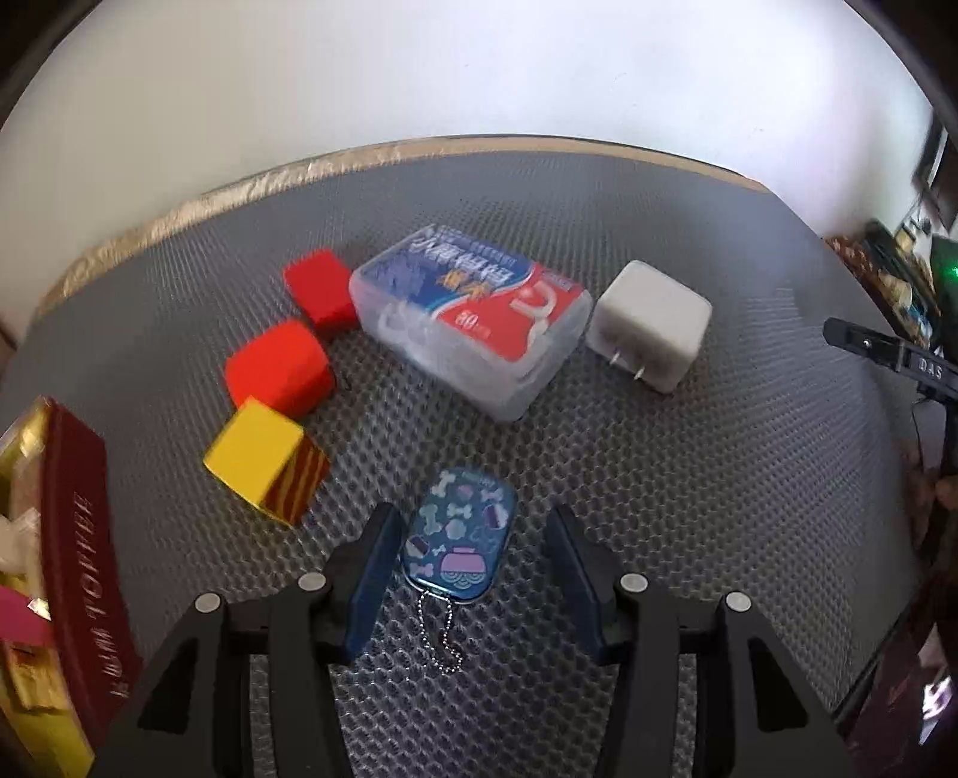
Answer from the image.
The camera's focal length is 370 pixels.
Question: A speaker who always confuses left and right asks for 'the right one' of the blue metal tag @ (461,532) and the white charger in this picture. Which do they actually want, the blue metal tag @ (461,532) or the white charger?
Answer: the blue metal tag

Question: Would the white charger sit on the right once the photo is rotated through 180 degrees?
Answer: no

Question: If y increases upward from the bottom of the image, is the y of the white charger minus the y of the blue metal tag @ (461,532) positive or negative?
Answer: positive

